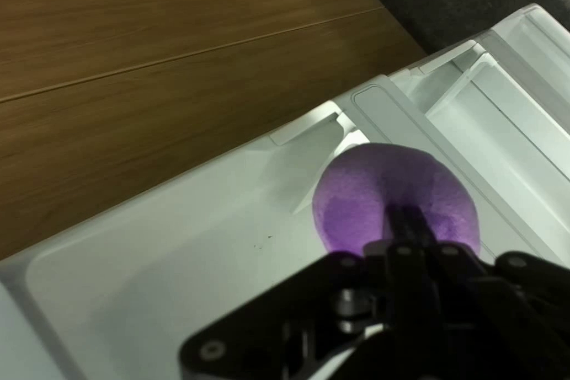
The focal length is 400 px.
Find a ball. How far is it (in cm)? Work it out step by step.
Pixel: (349, 215)
Opposite edges: (312, 200), (470, 197)
Size in the image = sqrt((470 - 312)**2 + (200 - 197)**2) = 158 px
Physical size ~ 6.9 cm
Depth = focal length * physical size / size in the image = 400 * 6.9 / 158 = 17.5 cm
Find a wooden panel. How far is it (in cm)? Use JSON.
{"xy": [164, 92], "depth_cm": 66.5}
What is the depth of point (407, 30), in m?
1.309
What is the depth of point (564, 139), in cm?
55.9
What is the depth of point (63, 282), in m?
0.297
